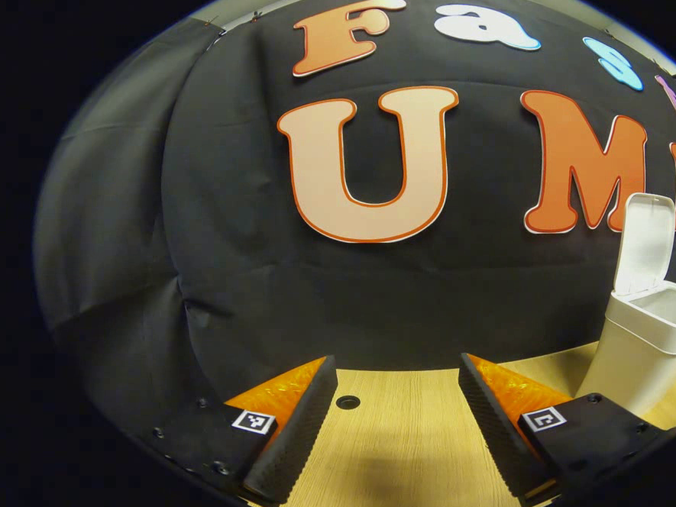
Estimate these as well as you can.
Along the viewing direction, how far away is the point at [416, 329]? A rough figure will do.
Approximately 45 cm.
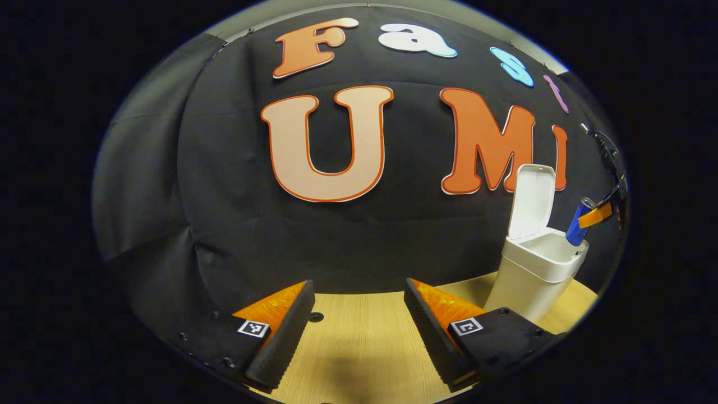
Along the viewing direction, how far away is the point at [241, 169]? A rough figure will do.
Approximately 40 cm.
